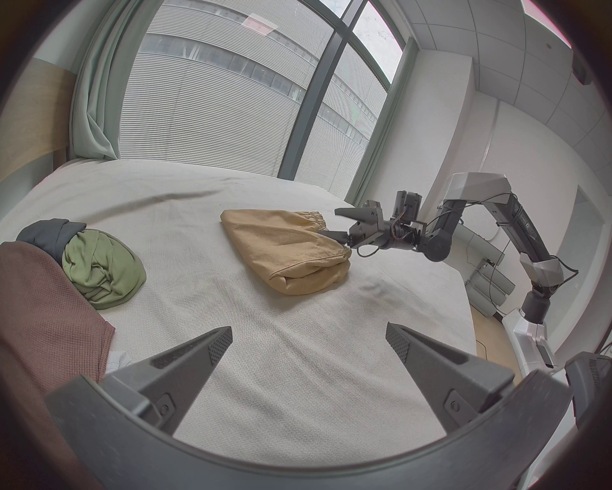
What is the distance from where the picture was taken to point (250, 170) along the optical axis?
121.0cm

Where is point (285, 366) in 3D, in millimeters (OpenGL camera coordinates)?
(-22, -131, -154)

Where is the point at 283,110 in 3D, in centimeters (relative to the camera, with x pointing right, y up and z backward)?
(-18.3, 108.7, -109.4)

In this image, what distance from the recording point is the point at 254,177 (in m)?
0.979

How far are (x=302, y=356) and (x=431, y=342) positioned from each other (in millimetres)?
157

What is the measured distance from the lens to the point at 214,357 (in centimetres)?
6.9

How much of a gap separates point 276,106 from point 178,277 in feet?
4.617

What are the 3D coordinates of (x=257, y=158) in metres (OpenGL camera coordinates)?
(-0.387, 0.696, -1.196)

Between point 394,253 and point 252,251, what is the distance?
55.2cm

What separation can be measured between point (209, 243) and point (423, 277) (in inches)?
25.69

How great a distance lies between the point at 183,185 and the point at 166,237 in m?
0.337

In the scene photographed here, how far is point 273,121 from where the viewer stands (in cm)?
110.1

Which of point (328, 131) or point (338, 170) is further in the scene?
point (338, 170)

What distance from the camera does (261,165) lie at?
4.127 feet

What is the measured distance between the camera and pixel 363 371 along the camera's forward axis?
17.2cm

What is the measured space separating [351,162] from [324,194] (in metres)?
0.820

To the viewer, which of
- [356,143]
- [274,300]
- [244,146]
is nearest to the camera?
[274,300]

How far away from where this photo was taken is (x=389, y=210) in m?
1.850

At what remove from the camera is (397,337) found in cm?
7.3

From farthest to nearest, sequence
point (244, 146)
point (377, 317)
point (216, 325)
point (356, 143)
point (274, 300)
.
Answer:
point (356, 143) > point (244, 146) > point (377, 317) > point (274, 300) > point (216, 325)

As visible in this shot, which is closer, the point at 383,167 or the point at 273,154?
the point at 273,154

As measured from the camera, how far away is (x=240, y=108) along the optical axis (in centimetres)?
88.5
